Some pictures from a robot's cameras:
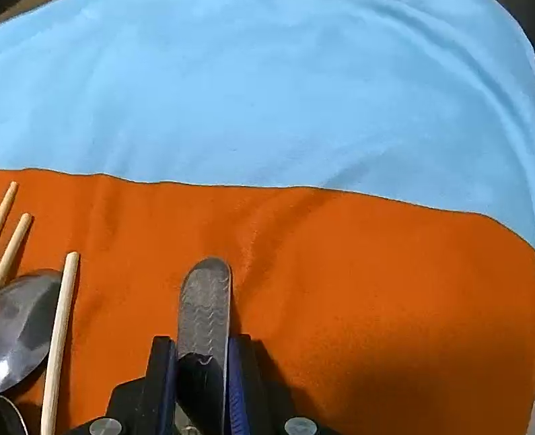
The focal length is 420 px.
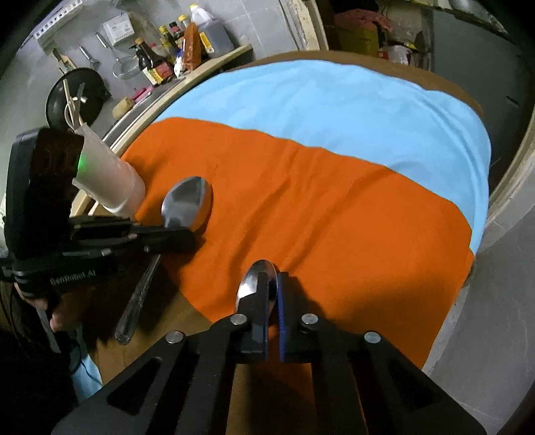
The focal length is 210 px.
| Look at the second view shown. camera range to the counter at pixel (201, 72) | 469 millimetres |
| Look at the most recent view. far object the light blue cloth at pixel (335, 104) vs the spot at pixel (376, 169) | the light blue cloth at pixel (335, 104) |
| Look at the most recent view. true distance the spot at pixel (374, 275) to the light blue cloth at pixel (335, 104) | 160 millimetres |
